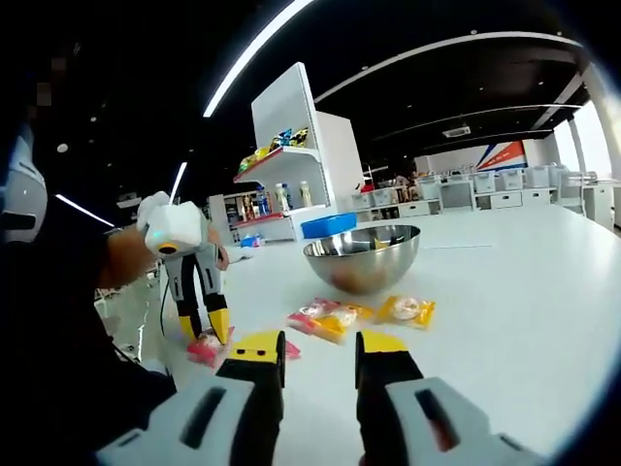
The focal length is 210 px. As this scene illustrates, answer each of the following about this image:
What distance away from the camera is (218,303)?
8.80 inches

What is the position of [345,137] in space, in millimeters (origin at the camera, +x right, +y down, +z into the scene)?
(482, -1765, 3434)

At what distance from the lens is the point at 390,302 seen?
9.77 inches

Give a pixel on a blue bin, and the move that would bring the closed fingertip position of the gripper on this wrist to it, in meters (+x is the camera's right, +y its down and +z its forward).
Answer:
(328, 225), offset (0.033, -0.096, 0.880)

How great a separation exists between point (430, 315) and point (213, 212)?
8.076 m

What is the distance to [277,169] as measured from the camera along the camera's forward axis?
1408 mm

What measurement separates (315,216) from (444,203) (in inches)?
65.99

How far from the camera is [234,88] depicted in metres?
2.188

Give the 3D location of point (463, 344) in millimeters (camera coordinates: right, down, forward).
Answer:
(144, 111, 146)

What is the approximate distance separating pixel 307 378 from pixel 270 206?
1272 millimetres

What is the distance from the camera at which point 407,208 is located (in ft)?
7.697

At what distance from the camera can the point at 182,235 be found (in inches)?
7.60

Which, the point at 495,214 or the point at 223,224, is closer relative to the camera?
the point at 495,214

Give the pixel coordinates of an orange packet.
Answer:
(407,309)

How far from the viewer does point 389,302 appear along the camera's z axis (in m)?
0.249

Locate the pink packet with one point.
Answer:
(206, 348)

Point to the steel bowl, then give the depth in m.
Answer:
(364, 257), 0.250 m

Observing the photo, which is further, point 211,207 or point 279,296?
point 211,207

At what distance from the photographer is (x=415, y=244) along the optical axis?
0.273 metres

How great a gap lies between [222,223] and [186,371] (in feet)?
26.158

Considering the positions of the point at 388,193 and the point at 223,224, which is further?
the point at 223,224
